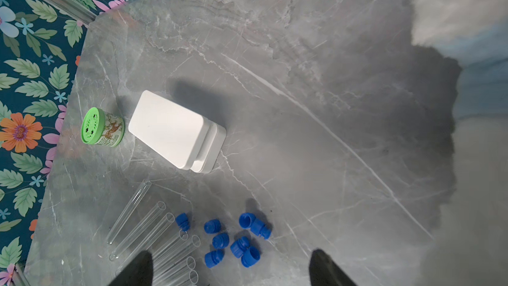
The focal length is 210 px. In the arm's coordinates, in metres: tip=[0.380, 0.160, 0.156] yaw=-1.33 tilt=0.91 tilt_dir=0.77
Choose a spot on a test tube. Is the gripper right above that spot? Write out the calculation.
Test tube: at (143, 188)
Where the gripper would land: (301, 235)
Error right in the image ≈ -0.258 m
Error up in the image ≈ 0.054 m
Image right, in the arm's axes = (cos(yaw), sin(yaw)) = (cos(-1.33), sin(-1.33)) = (0.238, -0.971)
Image up, in the arm's axes = (-sin(yaw), cos(yaw)) = (0.971, 0.238)
Move = error right × image right + error up × image up = -0.258 × (0.238, -0.971) + 0.054 × (0.971, 0.238) = (-0.009, 0.263) m
Goal = tip + move = (0.380, 0.160) + (-0.009, 0.263) = (0.371, 0.423) m
Length of the move = √((-0.009)² + 0.263²) = 0.263 m
Lined up (within 0.02 m)? 0.263 ≥ 0.02, so no
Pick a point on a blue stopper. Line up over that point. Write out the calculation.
Blue stopper: at (220, 241)
Where the gripper would land: (301, 235)
Error right in the image ≈ -0.088 m
Error up in the image ≈ -0.011 m
Image right, in the arm's axes = (cos(yaw), sin(yaw)) = (cos(-1.33), sin(-1.33)) = (0.238, -0.971)
Image up, in the arm's axes = (-sin(yaw), cos(yaw)) = (0.971, 0.238)
Move = error right × image right + error up × image up = -0.088 × (0.238, -0.971) + (-0.011) × (0.971, 0.238) = (-0.032, 0.083) m
Goal = tip + move = (0.380, 0.160) + (-0.032, 0.083) = (0.348, 0.243) m
Length of the move = √((-0.032)² + 0.083²) = 0.089 m
Lined up before moving (within 0.02 m)? 0.089 ≥ 0.02, so no
